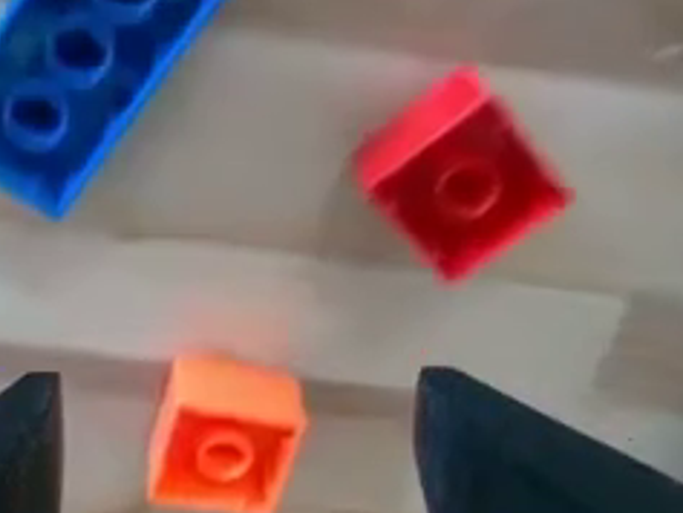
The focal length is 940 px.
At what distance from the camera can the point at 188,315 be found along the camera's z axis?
0.235 m

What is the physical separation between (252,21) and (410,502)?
14.8 cm

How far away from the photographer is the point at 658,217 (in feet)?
0.791

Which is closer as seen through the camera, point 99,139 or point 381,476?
point 99,139

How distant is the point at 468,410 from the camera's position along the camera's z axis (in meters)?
0.097

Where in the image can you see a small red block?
(462,177)

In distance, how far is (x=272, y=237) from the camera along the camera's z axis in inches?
8.95

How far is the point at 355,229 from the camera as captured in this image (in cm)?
23.0

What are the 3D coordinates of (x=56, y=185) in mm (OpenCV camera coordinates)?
(-60, -15, 189)

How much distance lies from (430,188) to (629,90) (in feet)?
0.177

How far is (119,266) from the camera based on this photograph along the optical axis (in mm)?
225

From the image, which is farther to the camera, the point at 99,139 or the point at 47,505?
the point at 99,139

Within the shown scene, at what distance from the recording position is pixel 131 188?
21.5 cm

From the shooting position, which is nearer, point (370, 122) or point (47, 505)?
point (47, 505)

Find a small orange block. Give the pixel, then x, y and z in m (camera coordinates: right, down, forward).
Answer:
(229,433), at (-0.028, 0.043, 0.228)

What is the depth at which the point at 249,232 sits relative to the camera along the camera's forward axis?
226mm

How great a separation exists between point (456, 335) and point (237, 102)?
86mm

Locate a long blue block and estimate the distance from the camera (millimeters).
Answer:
(85,33), 177 millimeters

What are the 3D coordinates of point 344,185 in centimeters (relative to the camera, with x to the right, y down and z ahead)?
(0.0, -1.7, 22.4)

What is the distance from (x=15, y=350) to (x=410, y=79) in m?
0.118
